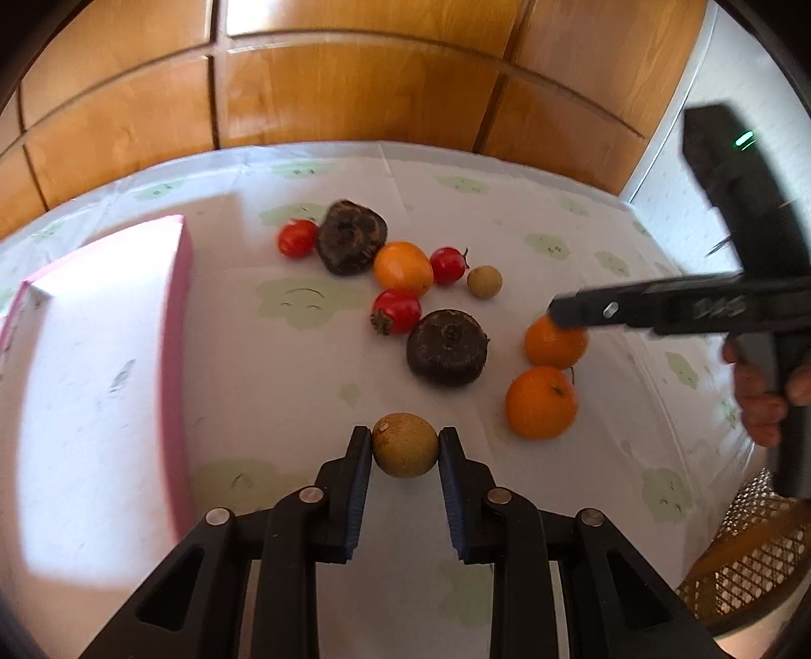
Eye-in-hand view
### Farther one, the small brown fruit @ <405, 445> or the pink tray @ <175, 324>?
the pink tray

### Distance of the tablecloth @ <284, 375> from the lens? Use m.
0.153m

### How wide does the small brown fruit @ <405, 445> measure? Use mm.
23mm

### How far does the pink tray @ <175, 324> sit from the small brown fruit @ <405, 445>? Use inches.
5.5in

